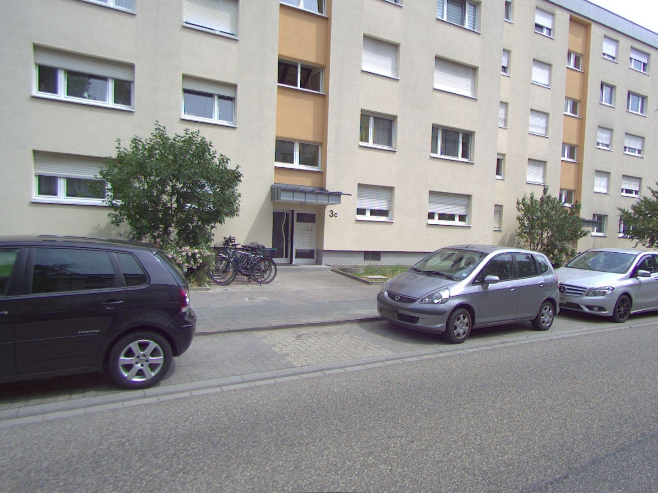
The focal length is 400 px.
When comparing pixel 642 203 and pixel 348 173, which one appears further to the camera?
pixel 642 203

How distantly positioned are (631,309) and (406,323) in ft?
24.1

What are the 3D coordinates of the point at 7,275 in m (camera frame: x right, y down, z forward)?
(-2.89, 0.26, 3.69)

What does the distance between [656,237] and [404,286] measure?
25.3 meters

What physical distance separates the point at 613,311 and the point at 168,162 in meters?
10.9

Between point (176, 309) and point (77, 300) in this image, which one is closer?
point (77, 300)

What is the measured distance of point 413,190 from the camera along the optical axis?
17.0 metres

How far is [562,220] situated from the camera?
69.4ft

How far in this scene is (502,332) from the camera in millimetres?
7053

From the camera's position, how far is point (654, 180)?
2964cm

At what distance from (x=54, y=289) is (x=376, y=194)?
1354cm

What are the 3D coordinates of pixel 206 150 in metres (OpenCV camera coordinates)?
(-3.05, -2.29, 10.16)

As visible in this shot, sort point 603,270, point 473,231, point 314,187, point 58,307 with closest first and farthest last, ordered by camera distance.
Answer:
point 58,307 < point 603,270 < point 314,187 < point 473,231

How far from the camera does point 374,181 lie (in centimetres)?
1610

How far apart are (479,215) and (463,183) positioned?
173 cm

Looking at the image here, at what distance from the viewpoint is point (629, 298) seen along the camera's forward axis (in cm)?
905

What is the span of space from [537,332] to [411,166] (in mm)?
10712

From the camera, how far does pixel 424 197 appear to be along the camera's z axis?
17.2 m

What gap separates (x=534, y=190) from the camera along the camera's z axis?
78.6 ft

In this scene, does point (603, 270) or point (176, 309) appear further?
point (603, 270)

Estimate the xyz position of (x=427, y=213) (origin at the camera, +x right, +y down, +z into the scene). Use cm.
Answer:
(433, -138, 1780)

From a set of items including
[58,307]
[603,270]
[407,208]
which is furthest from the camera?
[407,208]

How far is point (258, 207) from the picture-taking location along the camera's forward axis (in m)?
14.1
